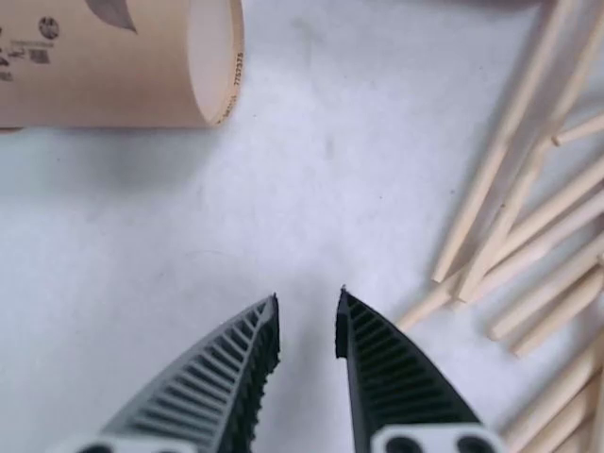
**Now find how far pixel column 517, row 384 is from pixel column 528, row 195. I need it in centimetres. Don't use digits.**
six centimetres

**Looking at this photo, what's the depth of pixel column 517, row 384 (centimetres)? Don't use digits.**
thirteen centimetres

**How far away from the viewer does pixel column 412, row 201 sit (centimetres)? Don't use digits.**
fifteen centimetres

**Tell me the distance from the viewpoint to pixel column 25, row 416. I need it in centimetres. Don't use digits.**
seventeen centimetres

**Between pixel column 565, row 293 and pixel column 142, row 39, which is further from where the shot was taken?**
pixel column 565, row 293

**distance camera pixel column 325, row 150
I need it in centimetres. Don't use digits.**
sixteen centimetres

